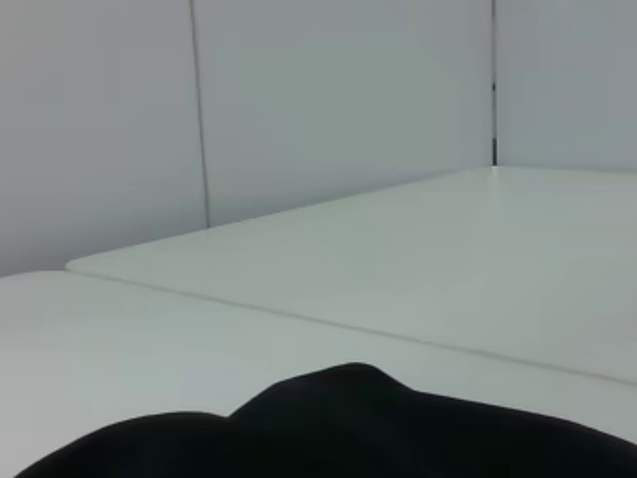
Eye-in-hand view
Estimate the camera's range to the surface at (x=189, y=378). Report lengths in millimeters. Answer in JSON.
=> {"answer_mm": 579}
Looking at this photo, what's the depth of the surface at (x=503, y=60)? Report lengths in millimeters. Answer in JSON.
=> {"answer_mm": 1243}
I'd like the distance from the camera to the surface at (x=176, y=210). Report lengths in millimeters. Answer in JSON.
=> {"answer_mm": 1015}
